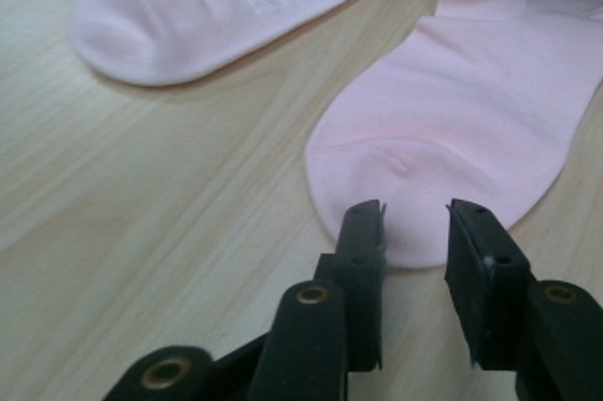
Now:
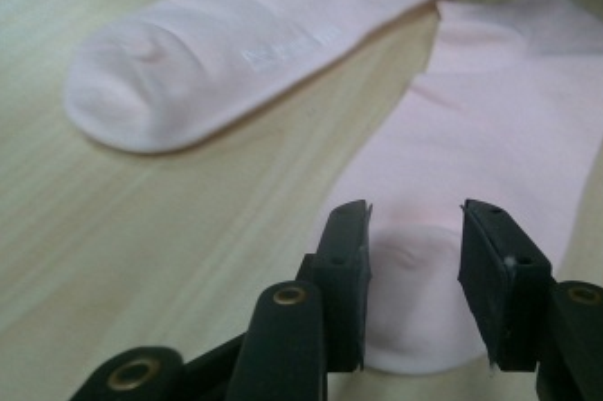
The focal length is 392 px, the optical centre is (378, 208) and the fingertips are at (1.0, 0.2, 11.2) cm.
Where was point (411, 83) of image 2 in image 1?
[416, 24]
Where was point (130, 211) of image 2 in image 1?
[136, 138]
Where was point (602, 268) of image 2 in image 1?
[591, 195]
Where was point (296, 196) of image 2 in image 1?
[298, 126]
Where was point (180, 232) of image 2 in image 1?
[186, 158]
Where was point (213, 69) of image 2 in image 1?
[217, 8]
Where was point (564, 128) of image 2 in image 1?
[560, 72]
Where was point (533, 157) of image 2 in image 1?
[530, 94]
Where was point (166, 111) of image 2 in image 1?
[171, 45]
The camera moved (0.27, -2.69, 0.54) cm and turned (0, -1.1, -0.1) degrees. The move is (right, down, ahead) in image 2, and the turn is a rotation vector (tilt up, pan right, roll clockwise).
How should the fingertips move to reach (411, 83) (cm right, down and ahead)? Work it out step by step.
Match in image 1: (416, 24)
Lens distortion: small
With the camera's turn undone = (416, 24) rotated by (0, 1.1, 0.1) degrees = (424, 24)
Parallax in y = 24 − 83 = -59 px
Pixels from centre = 24 − 208 = -184 px
Depth = (focal length × move down − pixels from centre × move ahead) ÷ parallax = (392 × (-2.69) − (-184) × 0.54) ÷ (-59) = (-1054.48 − (-99.36)) ÷ (-59) = -955.12 ÷ (-59) = 16.2 cm
Right of the camera = (x − centre x) × depth ÷ focal length = (411 − 378) × 16.2 ÷ 392 = 1.4 cm
Down from the camera = (y − centre y) × depth ÷ focal length = (83 − 208) × 16.2 ÷ 392 = -5.2 cm
Offset = (right, down, depth) − fingertips = (1.4, -5.2, 16.2) − (1.0, 0.2, 11.2) = (0.4, -5.4, 5.0) cm
If I closed now, would that point be between the fingertips? no
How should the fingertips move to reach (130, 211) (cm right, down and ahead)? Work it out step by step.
Match in image 1: (136, 138)
Lens distortion: small
With the camera's turn undone = (136, 138) rotated by (0, 1.1, 0.1) degrees = (146, 138)
Parallax in y = 138 − 211 = -73 px
Pixels from centre = 138 − 208 = -70 px
Depth = (focal length × move down − pixels from centre × move ahead) ÷ parallax = (392 × (-2.69) − (-70) × 0.54) ÷ (-73) = (-1054.48 − (-37.8)) ÷ (-73) = -1016.68 ÷ (-73) = 13.9 cm
Right of the camera = (x − centre x) × depth ÷ focal length = (130 − 378) × 13.9 ÷ 392 = -8.8 cm
Down from the camera = (y − centre y) × depth ÷ focal length = (211 − 208) × 13.9 ÷ 392 = 0.1 cm
Offset = (right, down, depth) − fingertips = (-8.8, 0.1, 13.9) − (1.0, 0.2, 11.2) = (-9.8, -0.1, 2.7) cm
If I closed now, would that point be between the fingertips? no
